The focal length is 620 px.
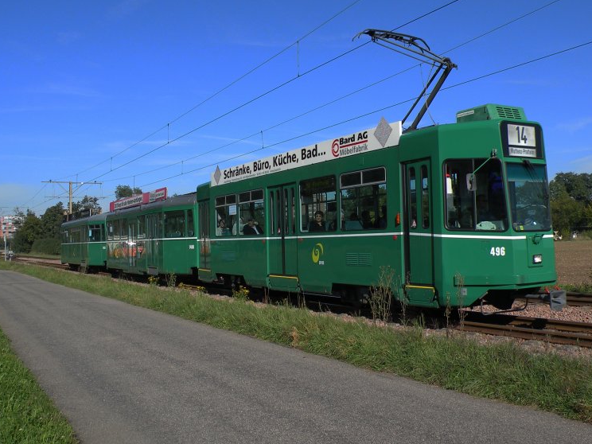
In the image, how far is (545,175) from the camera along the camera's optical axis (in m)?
10.7

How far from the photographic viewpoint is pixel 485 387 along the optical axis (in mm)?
6476

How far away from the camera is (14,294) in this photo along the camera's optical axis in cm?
2324

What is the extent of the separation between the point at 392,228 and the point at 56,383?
6.09 m

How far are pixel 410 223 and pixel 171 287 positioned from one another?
10.00 metres

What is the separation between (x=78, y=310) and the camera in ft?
53.2

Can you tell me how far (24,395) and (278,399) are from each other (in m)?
2.76

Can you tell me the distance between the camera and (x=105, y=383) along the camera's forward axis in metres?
7.86

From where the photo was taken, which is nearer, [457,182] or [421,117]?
[457,182]

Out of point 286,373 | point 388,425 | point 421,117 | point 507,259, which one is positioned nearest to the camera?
point 388,425

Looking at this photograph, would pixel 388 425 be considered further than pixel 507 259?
No

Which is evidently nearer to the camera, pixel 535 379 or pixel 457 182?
pixel 535 379

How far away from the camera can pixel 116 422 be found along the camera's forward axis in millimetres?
6262

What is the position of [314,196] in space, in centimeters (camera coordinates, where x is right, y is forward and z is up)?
(43, 1393, 59)

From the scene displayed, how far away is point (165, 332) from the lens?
11611 millimetres

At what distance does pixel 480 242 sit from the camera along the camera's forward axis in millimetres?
10037

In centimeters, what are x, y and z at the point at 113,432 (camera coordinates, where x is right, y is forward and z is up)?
(-168, 594, -194)

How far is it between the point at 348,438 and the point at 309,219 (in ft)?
29.8

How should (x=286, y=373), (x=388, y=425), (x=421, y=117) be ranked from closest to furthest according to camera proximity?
(x=388, y=425) → (x=286, y=373) → (x=421, y=117)

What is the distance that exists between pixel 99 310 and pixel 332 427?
1159cm

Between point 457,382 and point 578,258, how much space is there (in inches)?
1535

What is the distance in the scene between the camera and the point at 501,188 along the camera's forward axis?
1007 centimetres

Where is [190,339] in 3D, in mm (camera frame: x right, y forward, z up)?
(-1768, 10653, -1972)
